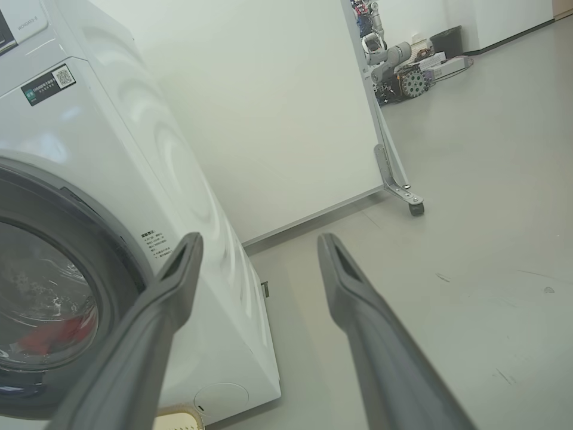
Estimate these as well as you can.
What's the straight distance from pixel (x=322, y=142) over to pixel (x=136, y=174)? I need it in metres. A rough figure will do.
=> 0.73 metres
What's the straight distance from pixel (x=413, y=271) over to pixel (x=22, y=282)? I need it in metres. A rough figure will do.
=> 0.86 metres
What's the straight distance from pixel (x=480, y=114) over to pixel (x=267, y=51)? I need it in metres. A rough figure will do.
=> 1.20 metres
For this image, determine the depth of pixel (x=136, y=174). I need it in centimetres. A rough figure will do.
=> 37 centimetres
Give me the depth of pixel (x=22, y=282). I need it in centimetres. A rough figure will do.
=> 44 centimetres
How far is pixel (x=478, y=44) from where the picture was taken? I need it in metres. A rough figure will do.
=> 2.42 metres
